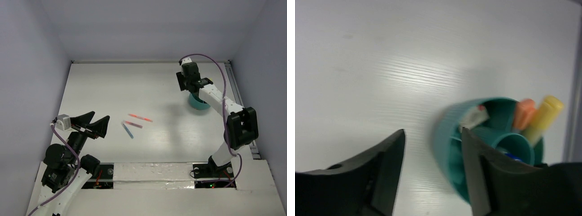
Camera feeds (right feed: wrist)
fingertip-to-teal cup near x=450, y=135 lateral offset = 0.018 meters to the right
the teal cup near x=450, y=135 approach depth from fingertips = 0.031 meters
